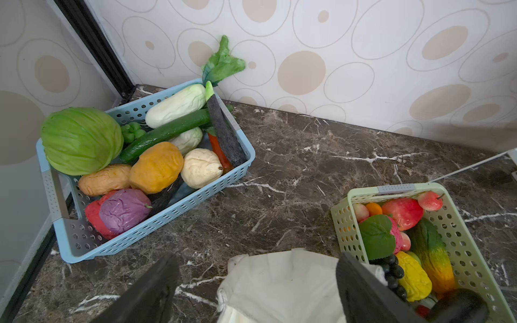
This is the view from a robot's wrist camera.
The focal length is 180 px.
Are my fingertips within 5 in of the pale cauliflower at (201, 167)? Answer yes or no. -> no
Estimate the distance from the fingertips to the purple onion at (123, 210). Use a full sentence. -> The gap from the gripper tips to the purple onion at (123, 210) is around 22.6 cm.
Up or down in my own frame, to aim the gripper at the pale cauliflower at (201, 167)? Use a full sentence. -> To aim directly at the pale cauliflower at (201, 167), the end effector must shift, in its own frame, down.
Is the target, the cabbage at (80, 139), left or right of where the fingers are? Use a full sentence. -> In the photo, the cabbage at (80, 139) is found to the left of the gripper.
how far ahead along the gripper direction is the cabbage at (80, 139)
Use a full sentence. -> In the gripper's forward direction, the gap from the tips to the cabbage at (80, 139) measures 17.7 cm.
